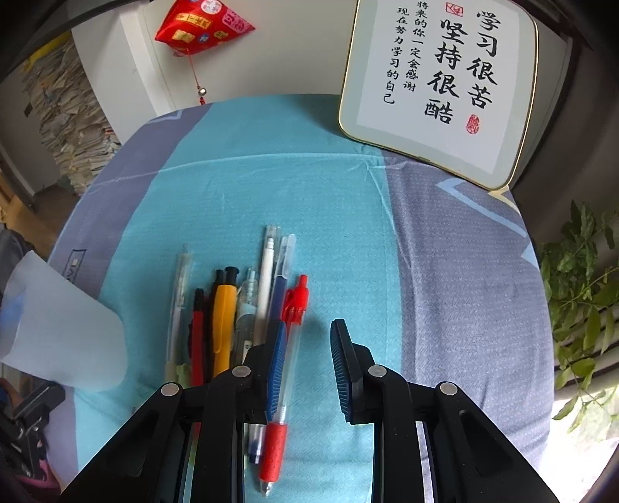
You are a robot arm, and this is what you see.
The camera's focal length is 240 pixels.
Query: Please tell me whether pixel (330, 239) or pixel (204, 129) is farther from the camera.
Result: Pixel (204, 129).
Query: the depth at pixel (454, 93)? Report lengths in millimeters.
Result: Approximately 147 mm.
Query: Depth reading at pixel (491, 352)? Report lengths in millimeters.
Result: Approximately 116 mm.
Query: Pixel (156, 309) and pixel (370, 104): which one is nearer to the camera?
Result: Pixel (156, 309).
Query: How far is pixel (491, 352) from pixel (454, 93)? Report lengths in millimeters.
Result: Approximately 220 mm.
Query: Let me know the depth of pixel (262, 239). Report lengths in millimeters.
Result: Approximately 169 mm.
